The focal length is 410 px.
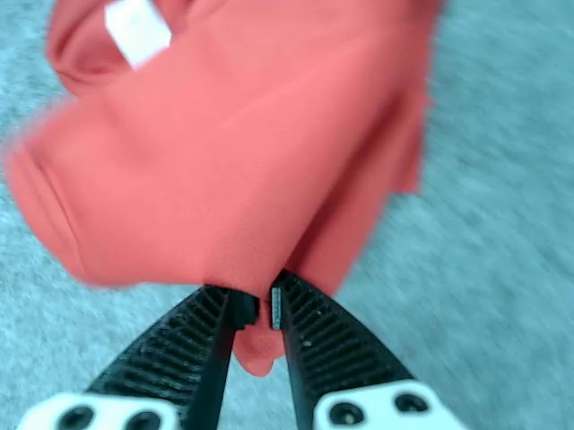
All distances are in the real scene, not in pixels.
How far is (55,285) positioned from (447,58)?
0.226 meters

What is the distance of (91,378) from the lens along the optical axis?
9.20 inches

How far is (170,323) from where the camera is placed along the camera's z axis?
0.330ft

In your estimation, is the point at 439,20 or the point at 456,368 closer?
the point at 439,20

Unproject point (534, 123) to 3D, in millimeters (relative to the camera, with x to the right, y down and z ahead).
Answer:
(122, -41, 192)

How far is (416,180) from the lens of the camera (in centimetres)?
19.8

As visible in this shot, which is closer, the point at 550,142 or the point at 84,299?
the point at 550,142

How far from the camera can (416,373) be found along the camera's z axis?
0.230 metres

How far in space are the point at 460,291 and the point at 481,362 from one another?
4.7 centimetres

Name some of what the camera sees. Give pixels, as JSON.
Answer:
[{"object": "white label", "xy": [136, 30]}, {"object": "red shirt", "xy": [242, 151]}]

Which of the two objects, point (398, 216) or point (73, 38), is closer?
point (73, 38)

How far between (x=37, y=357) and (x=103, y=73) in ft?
0.539

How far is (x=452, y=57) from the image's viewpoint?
184 millimetres

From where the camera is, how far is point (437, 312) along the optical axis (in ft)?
0.718

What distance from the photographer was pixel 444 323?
0.724 feet

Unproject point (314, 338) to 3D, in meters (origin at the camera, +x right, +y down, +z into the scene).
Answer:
(0.009, 0.030, 0.096)

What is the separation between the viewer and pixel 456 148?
195mm

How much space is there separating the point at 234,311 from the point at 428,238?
126 mm
